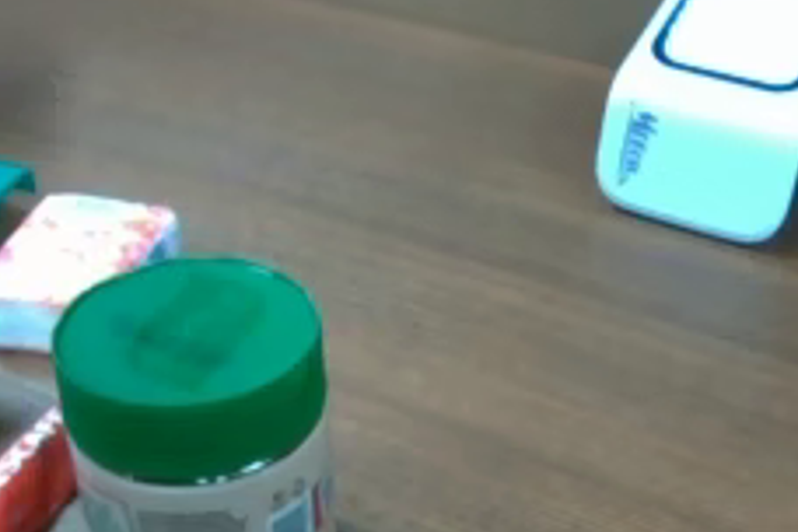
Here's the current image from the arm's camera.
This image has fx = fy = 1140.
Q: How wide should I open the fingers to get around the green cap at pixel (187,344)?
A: 6.1 cm
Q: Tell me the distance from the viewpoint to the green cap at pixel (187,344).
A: 27.4 cm
